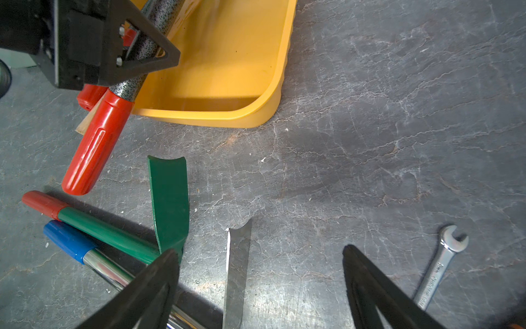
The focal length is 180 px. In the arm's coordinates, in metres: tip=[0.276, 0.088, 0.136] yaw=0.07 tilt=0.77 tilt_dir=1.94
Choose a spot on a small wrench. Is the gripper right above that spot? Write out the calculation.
Small wrench: at (450, 247)
Going straight down, the gripper lands at: (290, 236)
Offset right in the image ≈ 0.146 m
Offset up in the image ≈ -0.003 m
Image right, in the arm's axes = (cos(yaw), sin(yaw)) = (cos(0.07), sin(0.07)) = (0.998, 0.070)
Image up, in the arm's axes = (-sin(yaw), cos(yaw)) = (-0.070, 0.998)
Move = offset right × image right + offset up × image up = 0.146 × (0.998, 0.070) + (-0.003) × (-0.070, 0.998) = (0.146, 0.007) m
New position = tip + move = (0.276, 0.088) + (0.146, 0.007) = (0.422, 0.095) m
Distance to move = √(0.146² + 0.007²) = 0.146 m
Lined up (within 0.02 m)? 0.146 ≥ 0.02, so no
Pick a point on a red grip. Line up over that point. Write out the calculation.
Red grip: at (108, 121)
Going straight down, the gripper lands at: (290, 236)
Offset right in the image ≈ -0.163 m
Offset up in the image ≈ 0.105 m
Image right, in the arm's axes = (cos(yaw), sin(yaw)) = (cos(0.07), sin(0.07)) = (0.998, 0.070)
Image up, in the arm's axes = (-sin(yaw), cos(yaw)) = (-0.070, 0.998)
Move = offset right × image right + offset up × image up = -0.163 × (0.998, 0.070) + 0.105 × (-0.070, 0.998) = (-0.170, 0.093) m
New position = tip + move = (0.276, 0.088) + (-0.170, 0.093) = (0.106, 0.181) m
Distance to move = √((-0.170)² + 0.093²) = 0.194 m
Lined up before the move (within 0.02 m)? 0.194 ≥ 0.02, so no
